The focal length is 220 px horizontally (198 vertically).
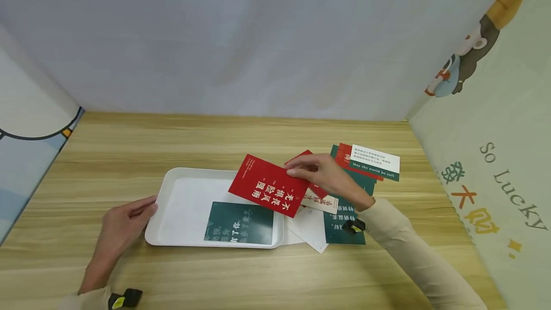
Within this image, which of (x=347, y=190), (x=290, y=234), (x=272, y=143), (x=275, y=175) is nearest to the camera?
(x=347, y=190)

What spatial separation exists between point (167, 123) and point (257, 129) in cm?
26.2

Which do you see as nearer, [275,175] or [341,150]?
[275,175]

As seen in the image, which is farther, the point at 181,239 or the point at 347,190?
the point at 181,239

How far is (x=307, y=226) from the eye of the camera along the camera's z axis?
504 mm

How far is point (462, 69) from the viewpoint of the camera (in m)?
0.574

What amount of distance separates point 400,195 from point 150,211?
1.963ft

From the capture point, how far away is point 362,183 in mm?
589

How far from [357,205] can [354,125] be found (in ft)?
1.398

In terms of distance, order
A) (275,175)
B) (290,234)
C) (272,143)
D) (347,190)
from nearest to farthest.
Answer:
(347,190) < (275,175) < (290,234) < (272,143)

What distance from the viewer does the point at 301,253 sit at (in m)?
0.470

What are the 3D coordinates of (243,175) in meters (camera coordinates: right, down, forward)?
(-0.072, 0.045, 0.442)

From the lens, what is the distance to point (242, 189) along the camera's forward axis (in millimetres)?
441

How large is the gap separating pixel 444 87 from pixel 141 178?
2.772 ft

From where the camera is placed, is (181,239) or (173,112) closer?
(181,239)

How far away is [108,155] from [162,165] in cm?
14.0

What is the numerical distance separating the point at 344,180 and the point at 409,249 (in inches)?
6.03

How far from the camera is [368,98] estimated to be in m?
0.702

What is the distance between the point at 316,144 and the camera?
2.166 feet

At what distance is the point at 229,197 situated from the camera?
0.524m

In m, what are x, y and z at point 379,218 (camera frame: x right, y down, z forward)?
(0.162, 0.113, 0.357)

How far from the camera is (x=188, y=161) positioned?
0.567 metres

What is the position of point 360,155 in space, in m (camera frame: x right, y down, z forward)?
(0.238, -0.003, 0.644)
